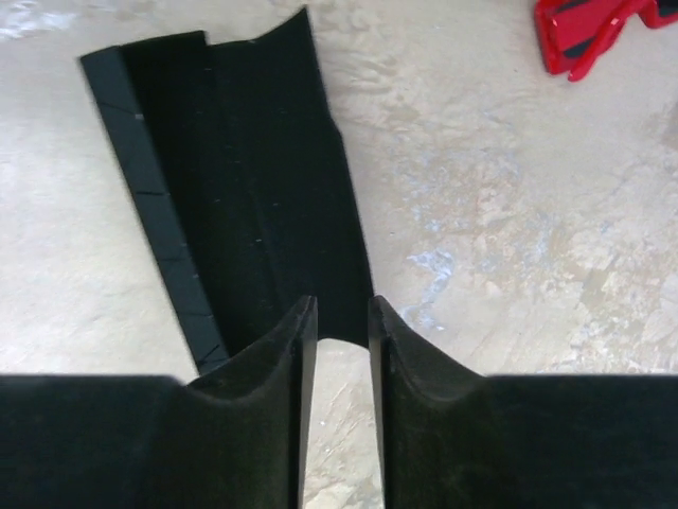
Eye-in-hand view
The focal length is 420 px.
Between point column 150, row 265 and point column 56, row 420, the one that lies farther from the camera is point column 150, row 265.
The vector from point column 569, row 23 to point column 629, row 18 has a length of 2.6 inches.
The range from the camera to point column 122, row 448 is 1.2 inches.
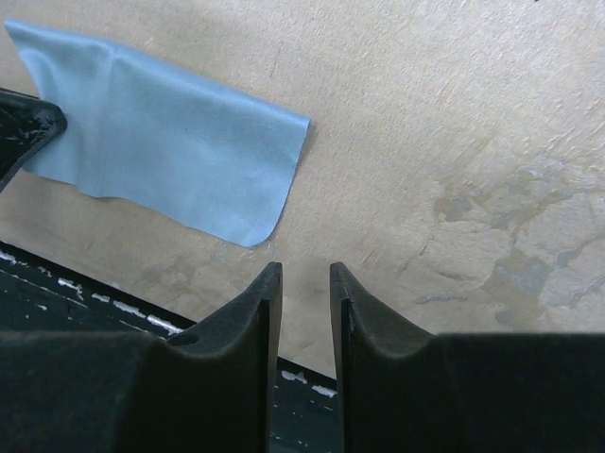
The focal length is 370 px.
Between point column 279, row 356 and point column 197, row 47, the one that lies farther from the camera is point column 279, row 356.
The vector from point column 381, row 248 to point column 123, row 277 has a length of 5.2 inches.
The range from the camera to point column 33, row 128 is 6.3 inches.
